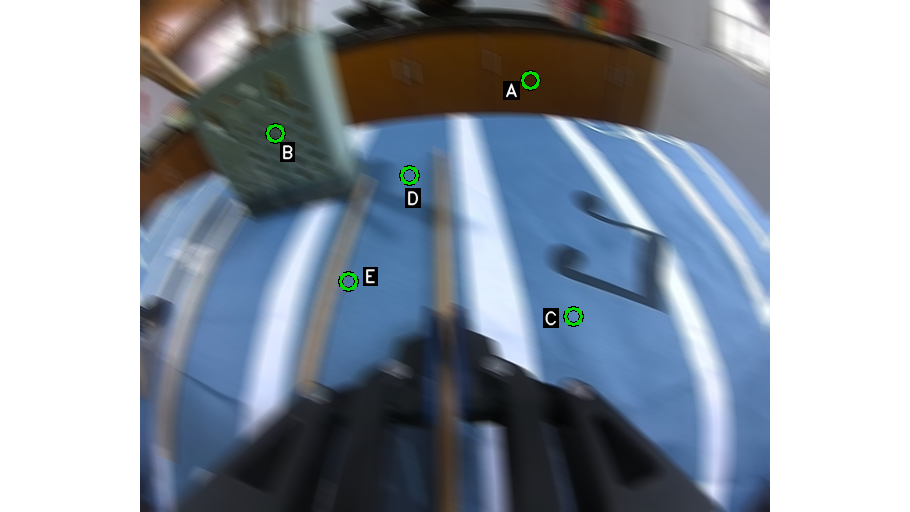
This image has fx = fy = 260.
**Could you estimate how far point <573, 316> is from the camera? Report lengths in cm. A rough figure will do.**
13 cm

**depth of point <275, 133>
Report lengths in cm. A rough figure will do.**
15 cm

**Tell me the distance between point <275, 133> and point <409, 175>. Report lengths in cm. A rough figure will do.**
12 cm

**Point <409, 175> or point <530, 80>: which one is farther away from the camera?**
point <530, 80>

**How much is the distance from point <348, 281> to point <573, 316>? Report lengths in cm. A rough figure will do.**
13 cm

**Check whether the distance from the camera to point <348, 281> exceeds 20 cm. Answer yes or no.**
no

